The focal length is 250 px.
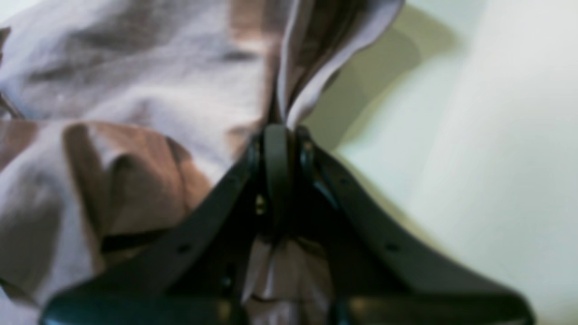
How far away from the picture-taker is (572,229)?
0.11 meters

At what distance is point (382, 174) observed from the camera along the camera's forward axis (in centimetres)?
11.3

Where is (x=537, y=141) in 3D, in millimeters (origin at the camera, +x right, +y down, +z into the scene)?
(116, -10, 114)

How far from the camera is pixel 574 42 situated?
0.12 meters

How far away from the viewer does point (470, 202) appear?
0.11 m

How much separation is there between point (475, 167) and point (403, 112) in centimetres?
4.0

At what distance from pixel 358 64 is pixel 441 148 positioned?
5.7 centimetres

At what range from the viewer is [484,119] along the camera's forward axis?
117 millimetres

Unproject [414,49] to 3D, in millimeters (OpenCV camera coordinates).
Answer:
(64, -58, 126)

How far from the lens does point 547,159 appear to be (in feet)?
0.37

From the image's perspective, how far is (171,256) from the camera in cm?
5.7

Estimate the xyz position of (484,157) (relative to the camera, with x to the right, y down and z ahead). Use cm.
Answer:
(9.0, -0.3, 11.3)

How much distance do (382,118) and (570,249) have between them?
0.10 m

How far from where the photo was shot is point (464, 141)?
115 mm

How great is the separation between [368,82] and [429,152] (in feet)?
0.14

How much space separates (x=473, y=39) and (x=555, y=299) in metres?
0.12

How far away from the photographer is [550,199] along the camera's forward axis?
108 mm

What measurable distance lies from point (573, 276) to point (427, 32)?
0.13 meters
